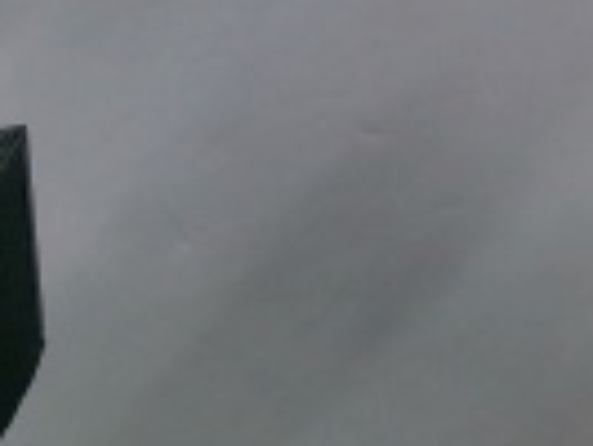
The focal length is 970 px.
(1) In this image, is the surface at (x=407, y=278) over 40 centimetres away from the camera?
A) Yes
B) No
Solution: B)
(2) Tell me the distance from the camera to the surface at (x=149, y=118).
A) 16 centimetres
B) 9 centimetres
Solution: A)
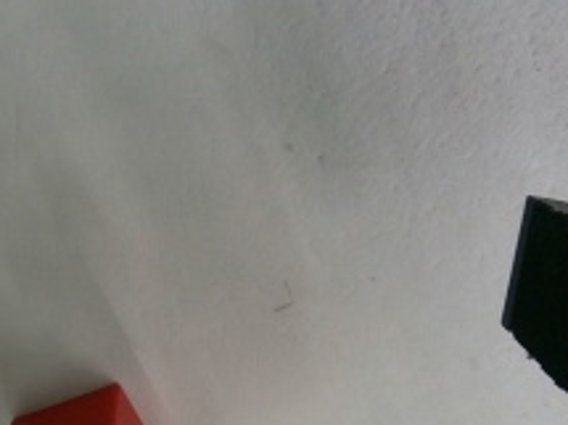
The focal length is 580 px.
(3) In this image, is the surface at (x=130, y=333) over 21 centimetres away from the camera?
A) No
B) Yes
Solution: A)
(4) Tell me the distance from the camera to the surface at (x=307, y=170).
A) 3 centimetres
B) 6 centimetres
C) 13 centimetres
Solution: C)
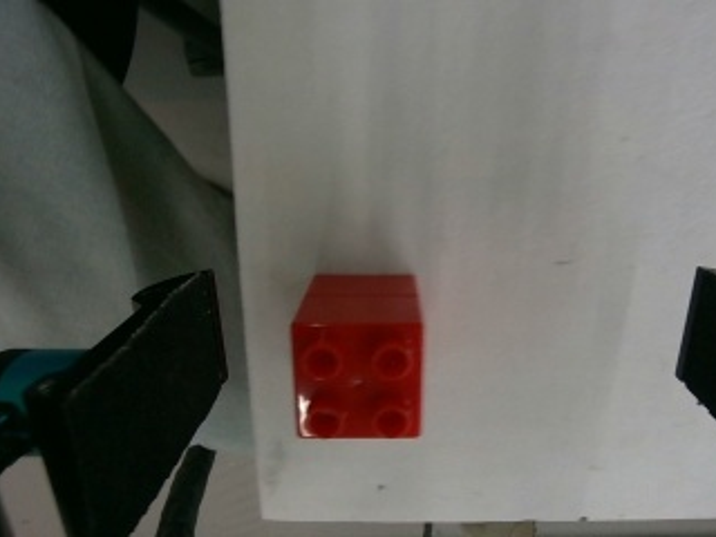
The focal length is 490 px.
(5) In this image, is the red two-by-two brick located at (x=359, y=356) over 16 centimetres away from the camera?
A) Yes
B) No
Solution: B)
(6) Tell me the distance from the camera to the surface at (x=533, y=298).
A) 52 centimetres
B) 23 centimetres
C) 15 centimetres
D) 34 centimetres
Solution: C)
